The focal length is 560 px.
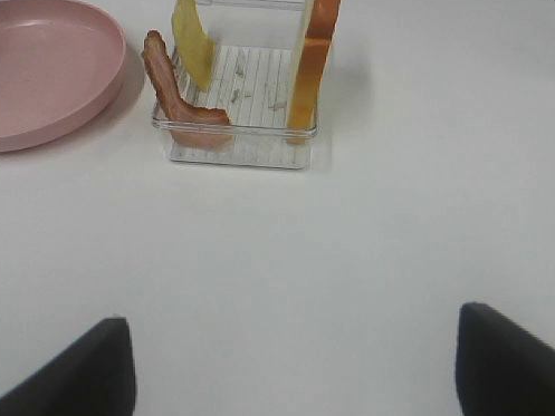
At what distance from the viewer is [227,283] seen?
1.321 ft

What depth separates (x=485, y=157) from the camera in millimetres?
488

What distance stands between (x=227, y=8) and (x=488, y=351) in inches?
20.20

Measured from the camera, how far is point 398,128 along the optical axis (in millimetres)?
509

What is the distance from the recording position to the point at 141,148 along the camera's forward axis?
487 millimetres

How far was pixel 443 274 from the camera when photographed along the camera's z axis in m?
0.411

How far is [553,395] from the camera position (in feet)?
0.270

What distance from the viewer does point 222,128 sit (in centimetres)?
44.6

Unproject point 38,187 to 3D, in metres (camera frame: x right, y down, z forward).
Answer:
(-0.192, -0.016, 0.456)

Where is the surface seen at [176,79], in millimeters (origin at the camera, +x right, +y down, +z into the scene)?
(-90, -115, 501)

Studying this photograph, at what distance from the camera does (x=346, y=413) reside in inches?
13.60

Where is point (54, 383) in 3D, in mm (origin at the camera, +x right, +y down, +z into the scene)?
(-35, 28, 90)

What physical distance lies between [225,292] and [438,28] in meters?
0.396

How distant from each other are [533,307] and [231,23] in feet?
1.260

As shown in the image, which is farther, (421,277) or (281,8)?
(281,8)

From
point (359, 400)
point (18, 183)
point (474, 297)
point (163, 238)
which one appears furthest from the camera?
point (18, 183)

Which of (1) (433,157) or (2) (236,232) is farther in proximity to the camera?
(1) (433,157)

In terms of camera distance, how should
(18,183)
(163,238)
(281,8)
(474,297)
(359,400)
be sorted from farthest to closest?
(281,8) > (18,183) > (163,238) > (474,297) > (359,400)

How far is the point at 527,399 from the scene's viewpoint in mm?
90

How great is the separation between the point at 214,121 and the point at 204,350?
0.660 feet

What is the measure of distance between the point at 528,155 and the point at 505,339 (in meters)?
0.437
